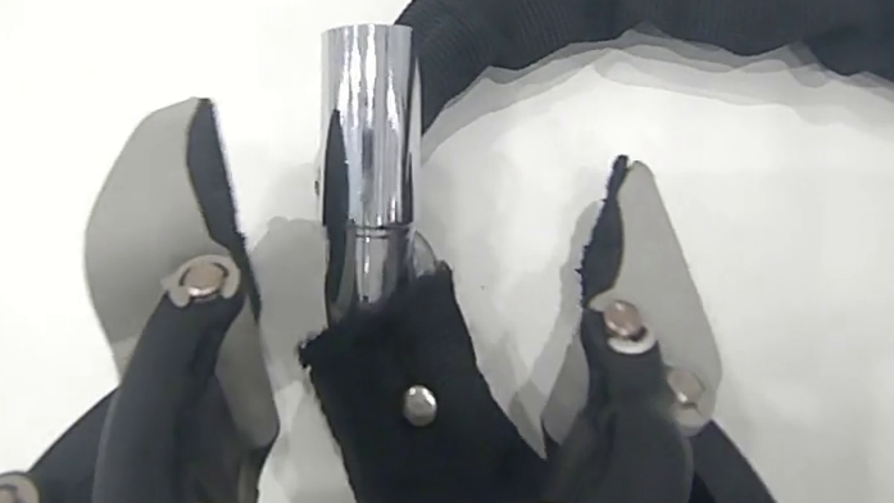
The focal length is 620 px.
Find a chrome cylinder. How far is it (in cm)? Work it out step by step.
Location: (372, 81)
Endpoints: (366, 305), (371, 24)
Size in the image = √((371 − 366)² + (305 − 24)²) = 281 px
True size ≈ 4.6 cm
Distance from the camera = focal length × true size ÷ size in the image = 620 × 4.6 ÷ 281 = 10.1 cm
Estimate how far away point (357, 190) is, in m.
0.10
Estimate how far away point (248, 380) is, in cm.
8.4
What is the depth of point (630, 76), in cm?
14.0
